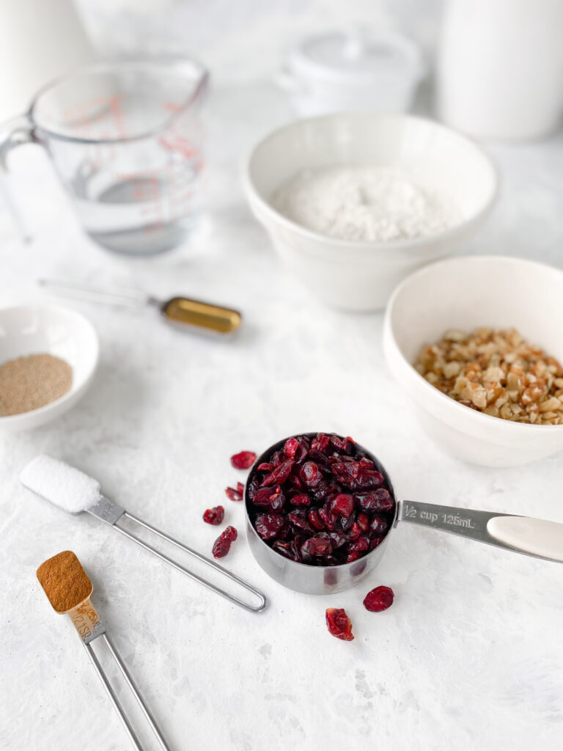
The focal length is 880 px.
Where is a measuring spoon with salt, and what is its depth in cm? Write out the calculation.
Location: (96, 504)
Opposite edges: (26, 466), (265, 605)
Size in the image = sqrt((265 - 26)**2 + (605 - 466)**2) = 276 px
Actual size ~ 13.4 cm
Depth = focal length * actual size / size in the image = 880 * 13.4 / 276 = 42.7 cm
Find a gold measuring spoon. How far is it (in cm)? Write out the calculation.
Location: (166, 309)
Opposite edges: (37, 280), (239, 323)
Size in the image = sqrt((239 - 37)**2 + (323 - 280)**2) = 207 px
Actual size ~ 12.2 cm
Depth = focal length * actual size / size in the image = 880 * 12.2 / 207 = 51.9 cm
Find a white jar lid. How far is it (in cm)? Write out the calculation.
Location: (357, 57)
Opposite edges: (289, 59), (420, 57)
Size in the image = sqrt((420 - 289)**2 + (59 - 57)**2) = 131 px
Actual size ~ 9.3 cm
Depth = focal length * actual size / size in the image = 880 * 9.3 / 131 = 62.5 cm
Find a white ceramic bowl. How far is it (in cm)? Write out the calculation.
Location: (369, 147)
Opposite edges: (258, 218), (495, 174)
Size in the image = sqrt((495 - 258)**2 + (218 - 174)**2) = 241 px
Actual size ~ 14.1 cm
Depth = focal length * actual size / size in the image = 880 * 14.1 / 241 = 51.5 cm
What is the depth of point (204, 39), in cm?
69.2
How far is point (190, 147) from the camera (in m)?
0.55
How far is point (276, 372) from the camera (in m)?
0.49
